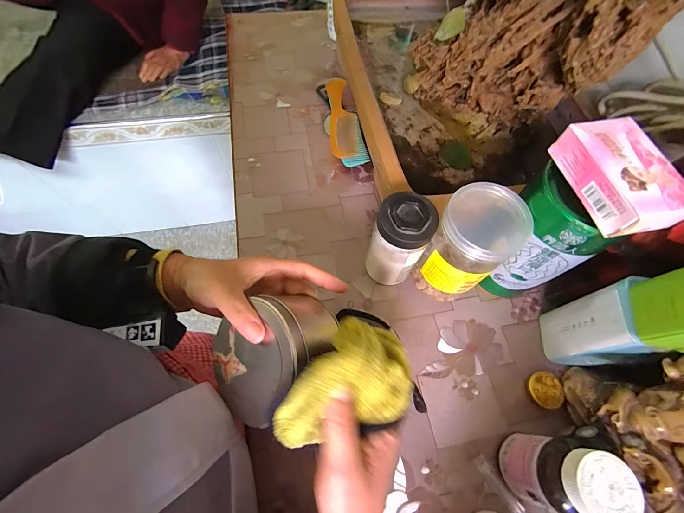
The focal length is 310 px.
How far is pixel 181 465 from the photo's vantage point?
0.20m

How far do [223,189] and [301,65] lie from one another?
0.78 metres

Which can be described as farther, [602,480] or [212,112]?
[212,112]

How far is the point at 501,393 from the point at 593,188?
0.25 m

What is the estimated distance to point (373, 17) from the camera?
0.61 meters

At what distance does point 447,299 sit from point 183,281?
323mm

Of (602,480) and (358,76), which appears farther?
(358,76)

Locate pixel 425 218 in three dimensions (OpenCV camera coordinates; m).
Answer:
(0.089, -0.041, 0.328)

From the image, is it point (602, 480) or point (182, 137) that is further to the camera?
point (182, 137)

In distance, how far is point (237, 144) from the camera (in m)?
0.53

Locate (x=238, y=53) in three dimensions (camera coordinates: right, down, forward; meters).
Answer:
(-0.211, -0.416, 0.630)

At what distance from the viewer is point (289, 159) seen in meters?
0.52

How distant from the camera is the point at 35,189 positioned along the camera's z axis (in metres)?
1.05

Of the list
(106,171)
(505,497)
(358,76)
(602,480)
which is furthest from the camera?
(106,171)

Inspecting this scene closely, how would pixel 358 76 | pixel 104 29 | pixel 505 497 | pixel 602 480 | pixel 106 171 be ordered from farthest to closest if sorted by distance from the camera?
pixel 106 171 > pixel 104 29 > pixel 358 76 > pixel 505 497 > pixel 602 480

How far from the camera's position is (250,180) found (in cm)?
50.0

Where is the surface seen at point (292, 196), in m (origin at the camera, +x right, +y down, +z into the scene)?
(-0.079, -0.095, 0.487)

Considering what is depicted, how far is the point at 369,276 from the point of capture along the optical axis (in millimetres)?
434

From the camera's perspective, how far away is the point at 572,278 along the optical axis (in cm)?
41.1

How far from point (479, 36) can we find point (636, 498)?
0.46 m

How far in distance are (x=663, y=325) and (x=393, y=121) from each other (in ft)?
1.34

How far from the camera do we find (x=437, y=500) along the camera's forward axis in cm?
32.5

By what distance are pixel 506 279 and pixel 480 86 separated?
0.27 metres
